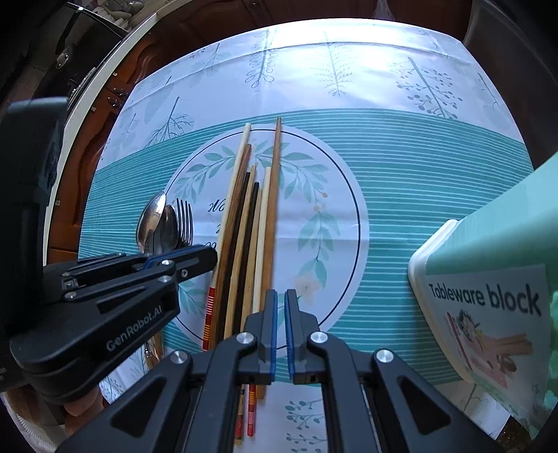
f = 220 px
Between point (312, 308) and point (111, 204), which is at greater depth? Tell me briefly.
Between point (312, 308) and point (111, 204), the greater distance from the camera belongs to point (111, 204).

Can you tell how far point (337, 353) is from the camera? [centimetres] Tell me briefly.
Point (337, 353) is at a depth of 6.9 cm.

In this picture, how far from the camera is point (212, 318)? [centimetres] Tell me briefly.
Point (212, 318) lies at roughly 14.6 cm from the camera.

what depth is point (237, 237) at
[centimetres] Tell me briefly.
Point (237, 237) appears at a camera distance of 15.9 cm.

